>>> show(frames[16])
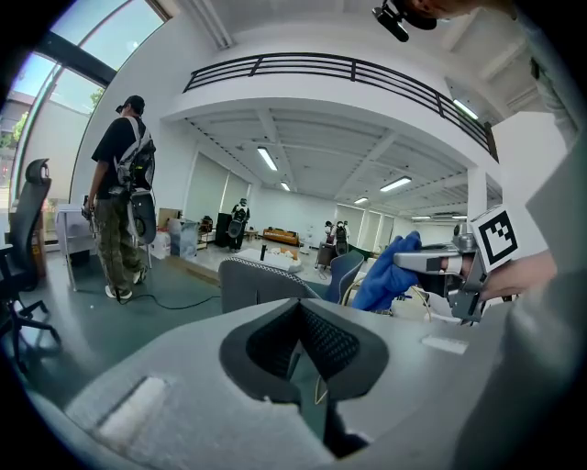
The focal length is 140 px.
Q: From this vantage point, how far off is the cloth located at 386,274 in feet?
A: 0.7
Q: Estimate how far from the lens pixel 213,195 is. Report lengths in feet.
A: 12.4
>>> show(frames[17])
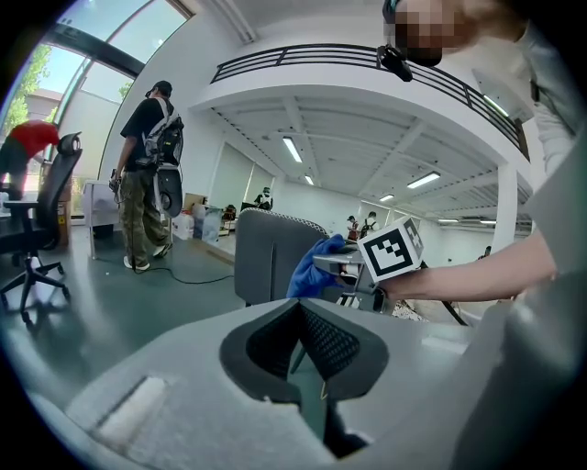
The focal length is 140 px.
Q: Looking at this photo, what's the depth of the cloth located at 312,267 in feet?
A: 1.0
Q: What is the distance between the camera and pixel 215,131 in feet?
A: 8.2
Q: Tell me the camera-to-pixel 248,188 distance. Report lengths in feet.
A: 14.9
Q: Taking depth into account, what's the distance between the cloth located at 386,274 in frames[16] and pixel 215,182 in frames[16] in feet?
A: 15.3
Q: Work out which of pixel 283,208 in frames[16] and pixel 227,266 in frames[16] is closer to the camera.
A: pixel 227,266 in frames[16]
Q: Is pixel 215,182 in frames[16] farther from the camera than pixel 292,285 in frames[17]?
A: yes
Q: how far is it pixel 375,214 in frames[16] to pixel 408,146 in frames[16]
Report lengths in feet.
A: 13.4
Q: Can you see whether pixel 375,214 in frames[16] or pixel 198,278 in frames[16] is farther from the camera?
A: pixel 375,214 in frames[16]
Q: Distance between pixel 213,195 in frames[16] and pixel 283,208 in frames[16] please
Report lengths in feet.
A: 9.0
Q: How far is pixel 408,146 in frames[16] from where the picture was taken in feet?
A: 5.6
